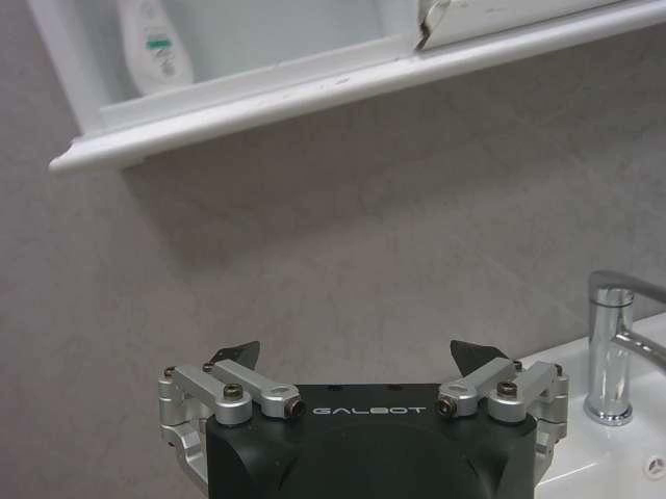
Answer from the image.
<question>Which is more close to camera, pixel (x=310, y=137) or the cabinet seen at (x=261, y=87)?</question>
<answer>The cabinet seen at (x=261, y=87)</answer>
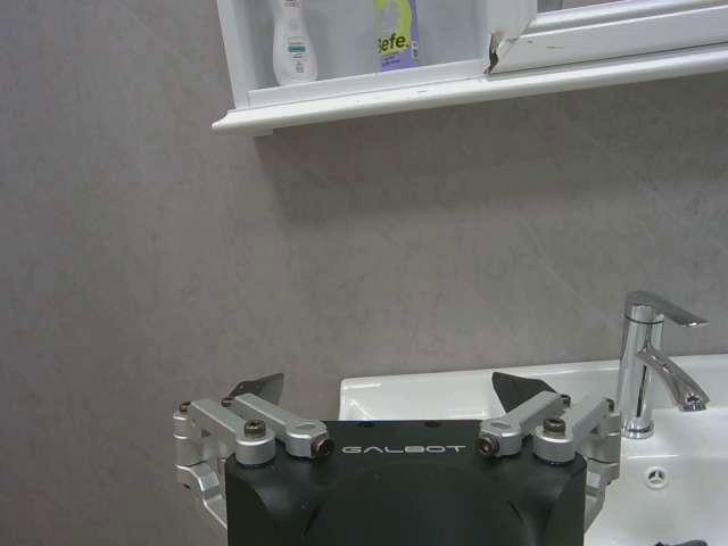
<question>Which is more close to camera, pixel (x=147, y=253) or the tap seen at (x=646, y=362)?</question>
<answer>The tap seen at (x=646, y=362)</answer>
